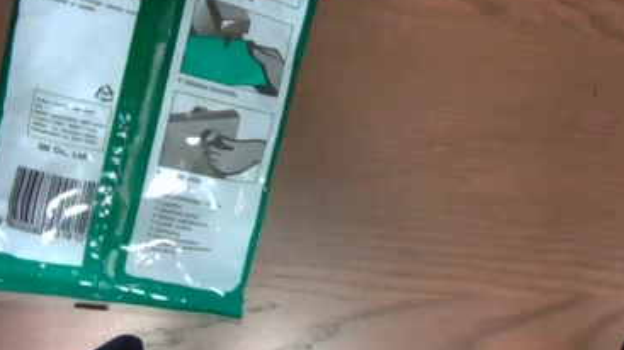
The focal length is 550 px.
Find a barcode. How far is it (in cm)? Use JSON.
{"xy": [51, 197], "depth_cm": 26.6}
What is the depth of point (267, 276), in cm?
32.3
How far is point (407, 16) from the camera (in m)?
0.316
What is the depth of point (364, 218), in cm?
33.3
